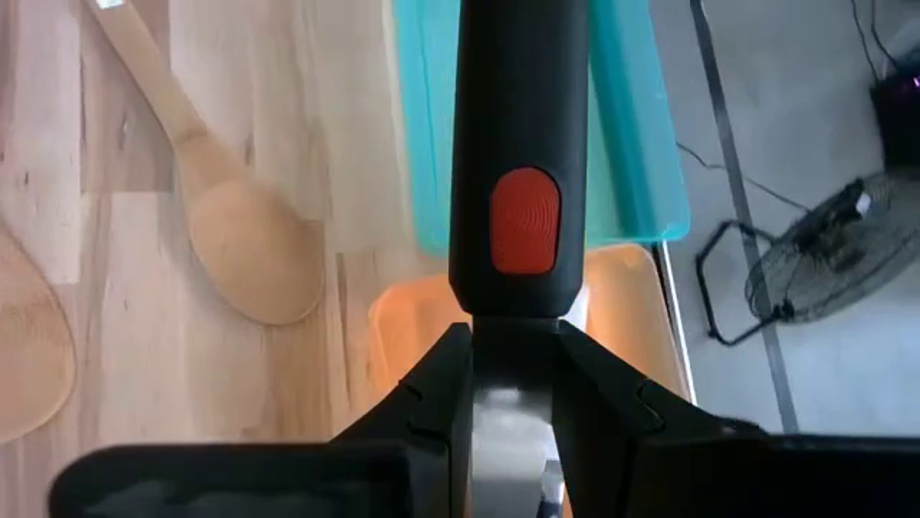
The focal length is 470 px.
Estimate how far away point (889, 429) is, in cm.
177.2
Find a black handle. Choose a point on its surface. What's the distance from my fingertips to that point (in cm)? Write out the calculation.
Where the fingertips would meet: at (514, 340), depth ≈ 10.9 cm
Black handle: at (522, 62), depth ≈ 8.7 cm
Ahead = object depth − fingertip depth = 8.7 − 10.9 = -2.2 cm
Right of the fingertips ≈ -0.1 cm
Down from the fingertips ≈ -5.6 cm
Distance = √(ahead² + right² + down²) = √((-2.2)² + (-0.1)² + (-5.6)²) = 6.0 cm
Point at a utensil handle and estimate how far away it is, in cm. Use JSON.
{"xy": [151, 72], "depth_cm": 26.8}
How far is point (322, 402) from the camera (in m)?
0.277
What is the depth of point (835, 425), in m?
1.664
